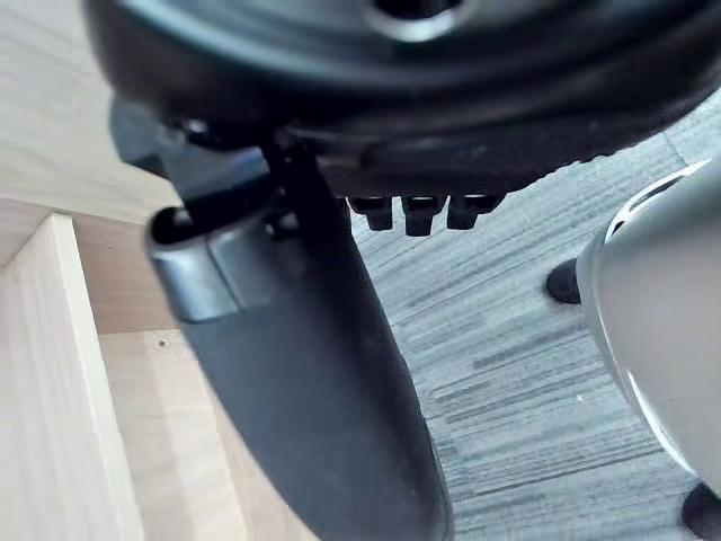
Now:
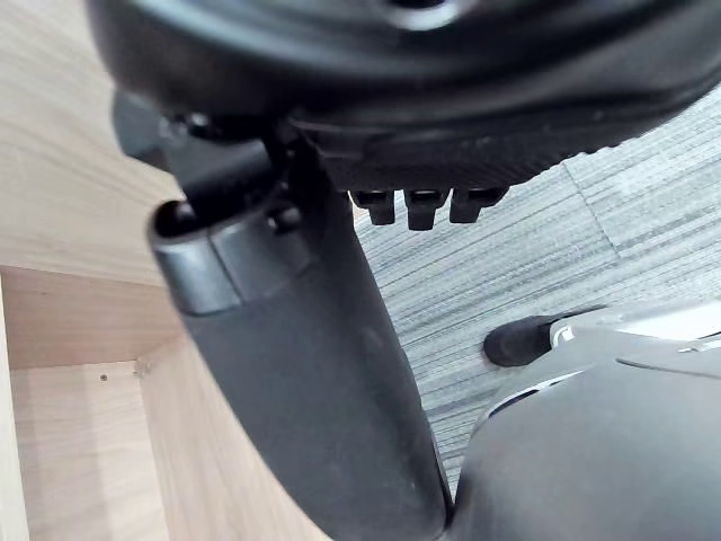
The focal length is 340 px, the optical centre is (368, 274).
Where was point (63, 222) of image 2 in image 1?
hidden
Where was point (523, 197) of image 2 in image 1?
hidden
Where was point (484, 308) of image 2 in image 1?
[546, 247]
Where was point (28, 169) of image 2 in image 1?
[99, 97]
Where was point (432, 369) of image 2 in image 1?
[490, 316]
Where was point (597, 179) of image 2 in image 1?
hidden
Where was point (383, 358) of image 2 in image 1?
on the gripper
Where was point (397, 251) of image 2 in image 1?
hidden
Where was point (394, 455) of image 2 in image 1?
on the gripper
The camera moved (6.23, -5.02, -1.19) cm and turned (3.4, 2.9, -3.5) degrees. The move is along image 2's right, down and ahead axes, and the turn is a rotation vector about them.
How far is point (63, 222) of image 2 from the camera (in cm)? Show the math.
Same point in image 1: hidden, so can't triangulate
Estimated depth: about 32.9 cm
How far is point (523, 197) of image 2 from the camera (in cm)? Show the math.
Same point in image 1: hidden, so can't triangulate
Estimated depth: about 57.7 cm
